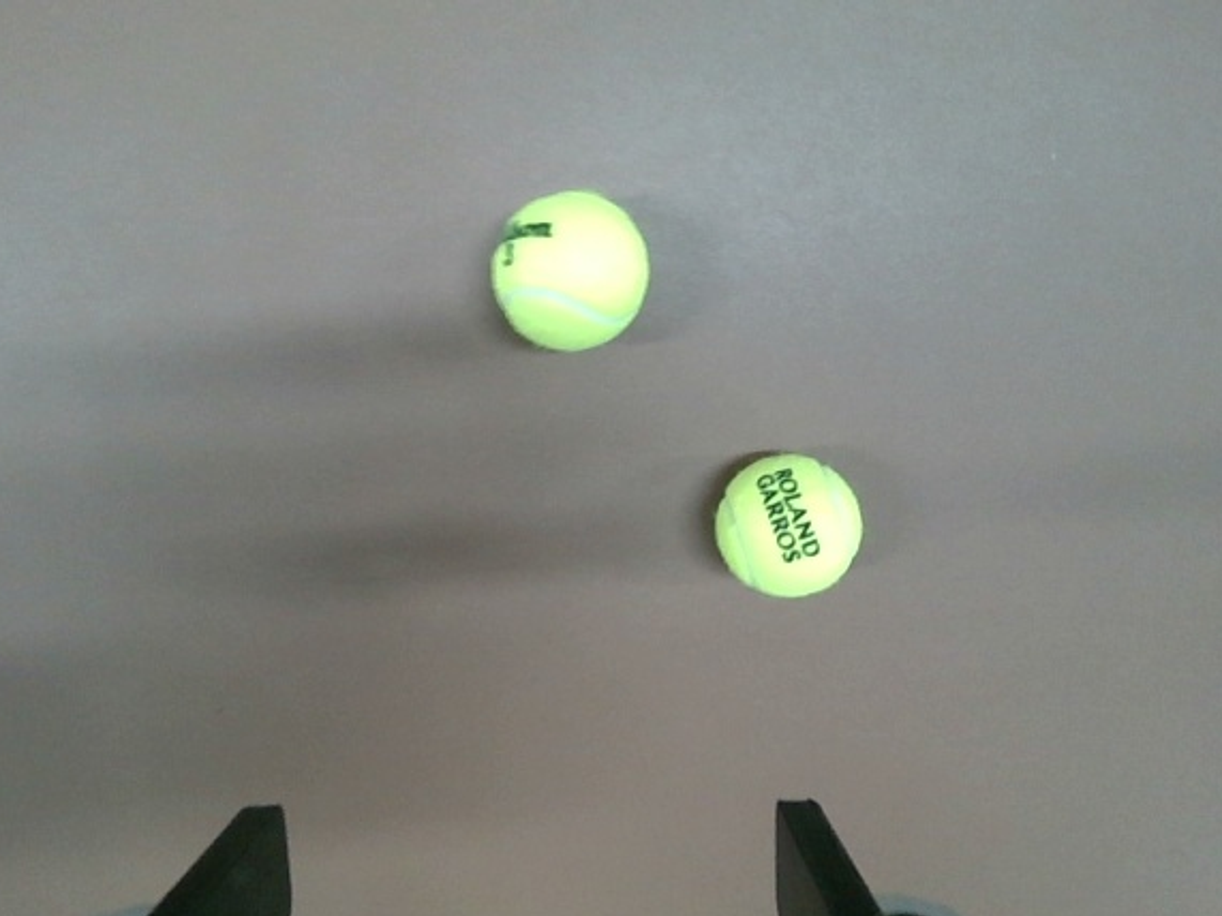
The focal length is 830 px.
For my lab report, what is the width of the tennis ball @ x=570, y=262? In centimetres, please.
6.5 centimetres
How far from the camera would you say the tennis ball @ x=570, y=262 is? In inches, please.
13.3 inches
